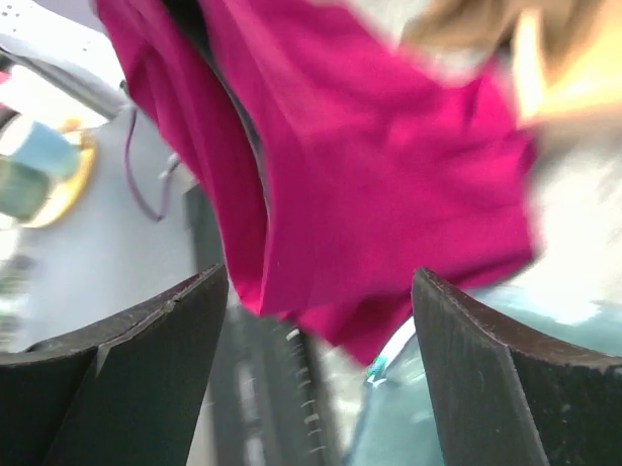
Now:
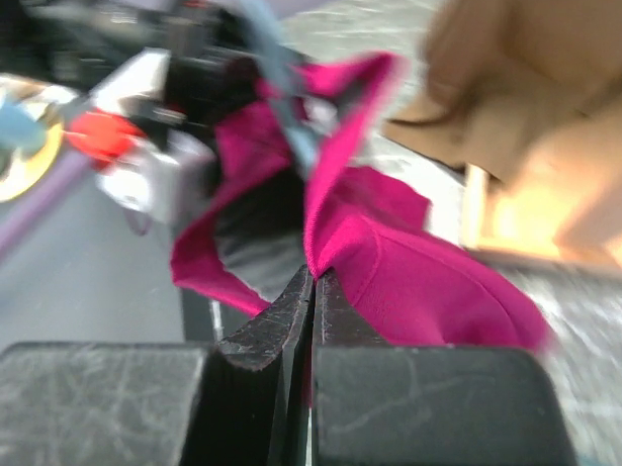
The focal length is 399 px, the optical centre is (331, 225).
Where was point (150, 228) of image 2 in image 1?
[166, 214]
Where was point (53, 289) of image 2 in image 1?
[81, 296]
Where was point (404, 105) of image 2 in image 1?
[422, 7]
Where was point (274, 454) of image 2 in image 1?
on the gripper
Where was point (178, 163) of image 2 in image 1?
out of view
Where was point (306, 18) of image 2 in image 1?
out of view
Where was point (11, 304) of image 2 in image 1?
[47, 319]
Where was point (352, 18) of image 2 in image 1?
out of view
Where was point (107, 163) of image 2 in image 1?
moved
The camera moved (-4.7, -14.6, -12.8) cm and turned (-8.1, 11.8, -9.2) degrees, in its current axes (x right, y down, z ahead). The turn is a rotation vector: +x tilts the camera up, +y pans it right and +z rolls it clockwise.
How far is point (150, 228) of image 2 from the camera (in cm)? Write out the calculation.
Same point in image 1: (166, 214)
Lens distortion: small
Without the rotation = (166, 214) rotated by (8.1, -11.8, 9.2) degrees = (64, 115)
Shift in y = 115 - 228 = -113 px
Pixels from centre = 115 - 225 = -110 px
Depth = (focal length · move down - pixels from centre · move ahead) / shift = (399 · (-14.6) - (-110) · (-12.8)) / (-113) = (-5825.4 - 1408) / (-113) = -7233.4 / (-113) = 64.0 cm
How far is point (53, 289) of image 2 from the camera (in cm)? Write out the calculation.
Same point in image 1: (81, 296)
Lens distortion: small
Without the rotation = (81, 296) rotated by (8.1, -11.8, 9.2) degrees = (-55, 192)
Shift in x = -55 - 53 = -108 px
Pixels from centre = -55 - 331 = -386 px
Depth = (focal length · move right - pixels from centre · move ahead) / shift = (399 · (-4.7) - (-386) · (-12.8)) / (-108) = (-1875.3 - 4940.8) / (-108) = -6816.1 / (-108) = 63.1 cm
